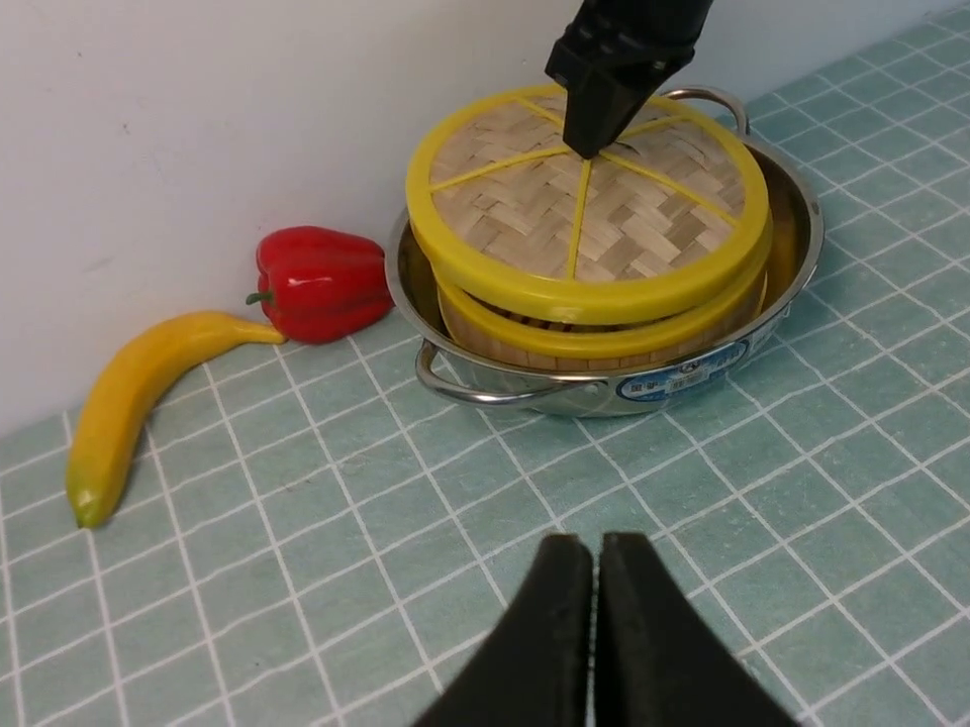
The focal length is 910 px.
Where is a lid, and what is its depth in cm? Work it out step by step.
Location: (602, 240)
Edges: (406, 184), (768, 230)
Size in the image = sqrt((768 - 406)^2 + (230 - 184)^2) = 365 px
Real size: about 21.5 cm
Distance = focal length * real size / size in the image = 910 * 21.5 / 365 = 53.6 cm
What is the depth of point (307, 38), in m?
0.566
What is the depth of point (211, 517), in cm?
53.4
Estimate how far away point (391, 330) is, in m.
0.636
